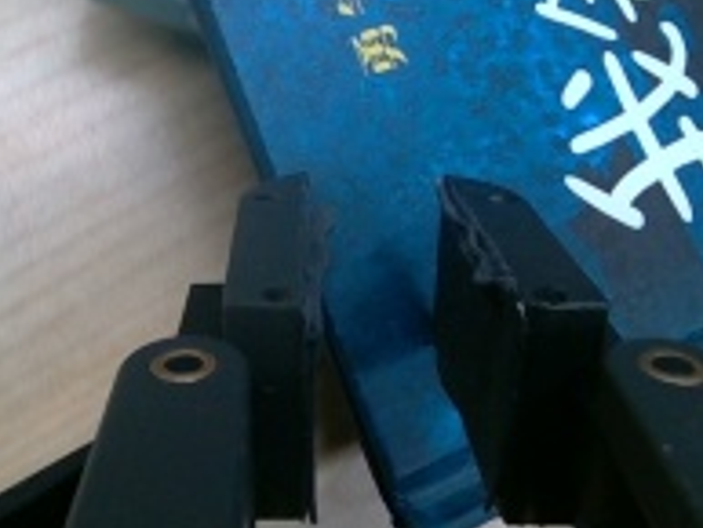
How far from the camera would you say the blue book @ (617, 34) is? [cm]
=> 13 cm
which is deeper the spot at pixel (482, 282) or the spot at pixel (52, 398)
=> the spot at pixel (52, 398)
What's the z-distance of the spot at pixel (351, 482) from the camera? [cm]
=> 13 cm
